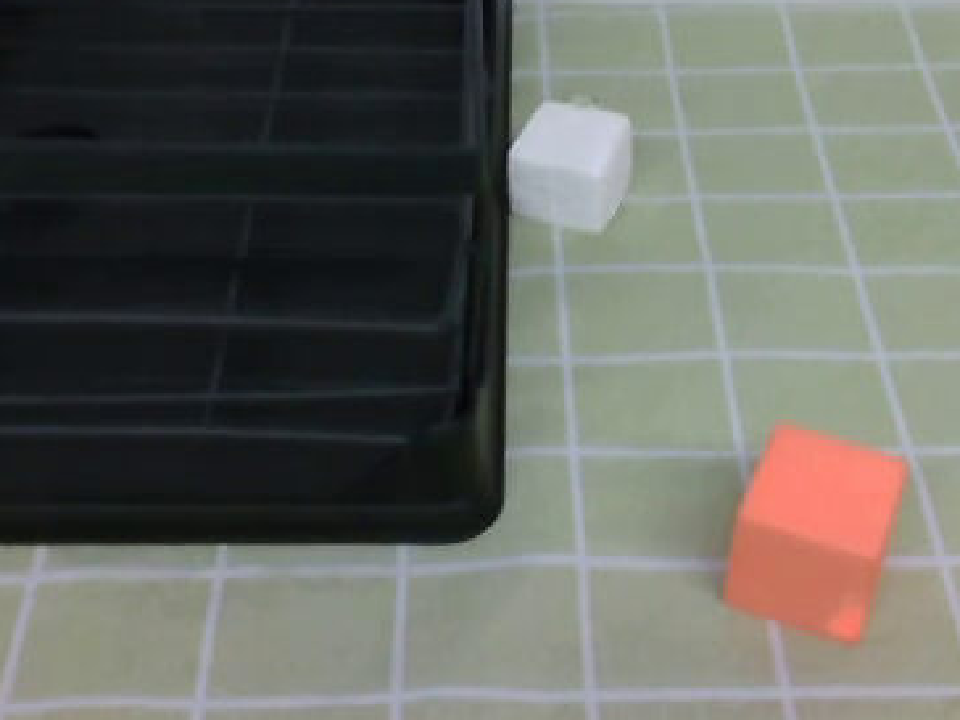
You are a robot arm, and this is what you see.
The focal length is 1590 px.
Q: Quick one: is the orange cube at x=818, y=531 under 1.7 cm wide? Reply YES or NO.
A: NO
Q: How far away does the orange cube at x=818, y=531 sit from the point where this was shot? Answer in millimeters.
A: 420 mm
